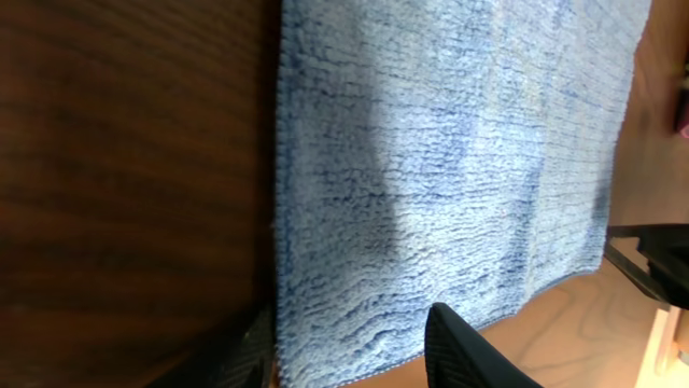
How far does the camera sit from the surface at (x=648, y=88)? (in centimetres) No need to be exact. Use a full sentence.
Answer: The range from the camera to the surface at (x=648, y=88) is 32 centimetres.
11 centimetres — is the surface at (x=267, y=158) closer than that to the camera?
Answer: Yes.
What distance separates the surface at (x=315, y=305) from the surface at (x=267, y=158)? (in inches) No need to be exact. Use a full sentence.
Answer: The distance of the surface at (x=315, y=305) from the surface at (x=267, y=158) is about 2 inches.
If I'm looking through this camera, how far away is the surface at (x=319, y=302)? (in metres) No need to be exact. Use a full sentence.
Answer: The estimated depth of the surface at (x=319, y=302) from the camera is 0.10 metres.
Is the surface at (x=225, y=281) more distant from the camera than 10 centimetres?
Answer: No.
